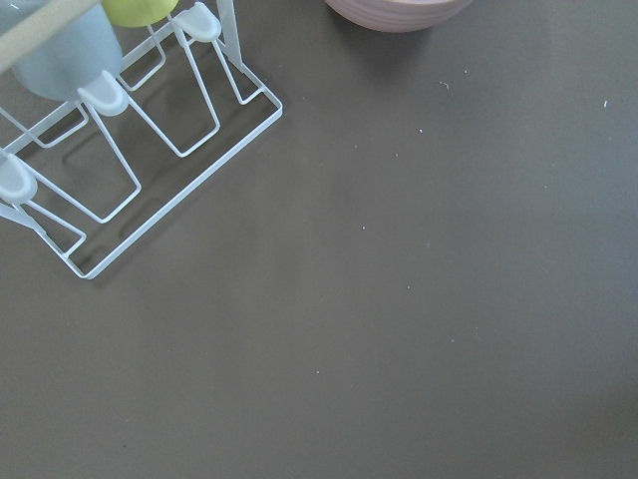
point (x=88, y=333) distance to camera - 38.1 centimetres.
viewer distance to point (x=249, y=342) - 39.1 centimetres.
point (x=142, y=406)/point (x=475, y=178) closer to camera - Point (x=142, y=406).
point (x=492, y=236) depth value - 42.8 centimetres.
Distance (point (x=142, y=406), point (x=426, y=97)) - 37.4 centimetres.
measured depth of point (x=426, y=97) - 44.7 centimetres.
